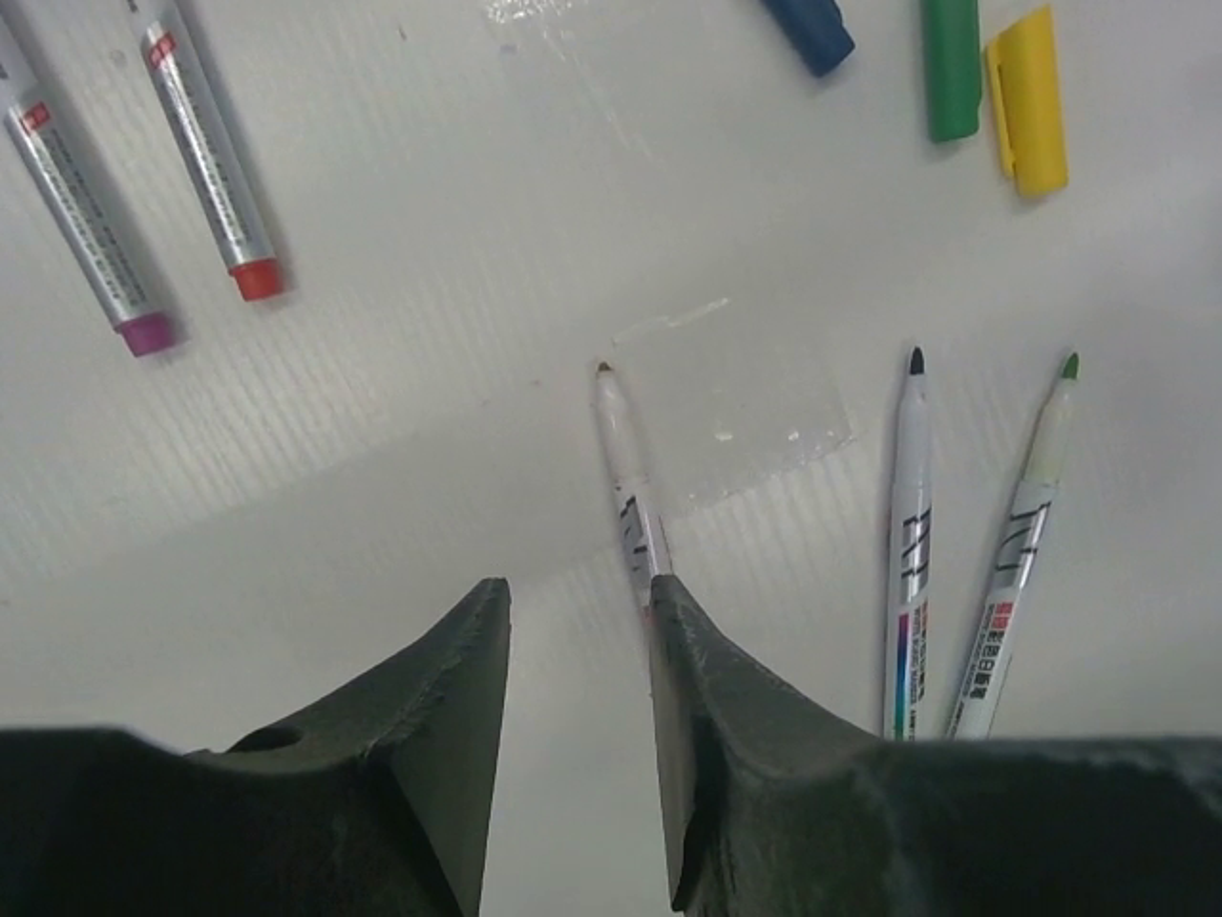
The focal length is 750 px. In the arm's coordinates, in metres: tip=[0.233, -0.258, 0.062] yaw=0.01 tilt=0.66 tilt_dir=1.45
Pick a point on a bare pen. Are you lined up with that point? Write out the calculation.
Bare pen: pixel (621, 459)
Going straight down, the gripper lands at: (568, 529)
Error right in the image ~ 0.014 m
Error up in the image ~ 0.019 m
Image right, in the arm's axes = (cos(yaw), sin(yaw)) = (cos(0.01), sin(0.01)) = (1.000, 0.010)
Image up, in the arm's axes = (-sin(yaw), cos(yaw)) = (-0.010, 1.000)
Move = error right * image right + error up * image up = 0.014 * (1.000, 0.010) + 0.019 * (-0.010, 1.000) = (0.014, 0.019) m
Target = tip + move = (0.233, -0.258) + (0.014, 0.019) = (0.247, -0.239) m
Distance to move = sqrt(0.014**2 + 0.019**2) = 0.024 m
Lined up (within 0.02 m)? 0.024 >= 0.02, so no
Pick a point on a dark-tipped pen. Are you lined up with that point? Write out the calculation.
Dark-tipped pen: pixel (911, 516)
Going straight down, the gripper lands at: (568, 529)
Error right in the image ~ 0.091 m
Error up in the image ~ 0.003 m
Image right, in the arm's axes = (cos(yaw), sin(yaw)) = (cos(0.01), sin(0.01)) = (1.000, 0.010)
Image up, in the arm's axes = (-sin(yaw), cos(yaw)) = (-0.010, 1.000)
Move = error right * image right + error up * image up = 0.091 * (1.000, 0.010) + 0.003 * (-0.010, 1.000) = (0.091, 0.004) m
Target = tip + move = (0.233, -0.258) + (0.091, 0.004) = (0.324, -0.254) m
Distance to move = sqrt(0.091**2 + 0.004**2) = 0.091 m
Lined up (within 0.02 m)? 0.091 >= 0.02, so no
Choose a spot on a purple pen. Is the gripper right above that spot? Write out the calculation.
Purple pen: pixel (77, 199)
Going straight down, the gripper lands at: (568, 529)
Error right in the image ~ -0.105 m
Error up in the image ~ 0.079 m
Image right, in the arm's axes = (cos(yaw), sin(yaw)) = (cos(0.01), sin(0.01)) = (1.000, 0.010)
Image up, in the arm's axes = (-sin(yaw), cos(yaw)) = (-0.010, 1.000)
Move = error right * image right + error up * image up = -0.105 * (1.000, 0.010) + 0.079 * (-0.010, 1.000) = (-0.106, 0.078) m
Target = tip + move = (0.233, -0.258) + (-0.106, 0.078) = (0.127, -0.180) m
Distance to move = sqrt((-0.106)**2 + 0.078**2) = 0.132 m
Lined up (within 0.02 m)? 0.132 >= 0.02, so no
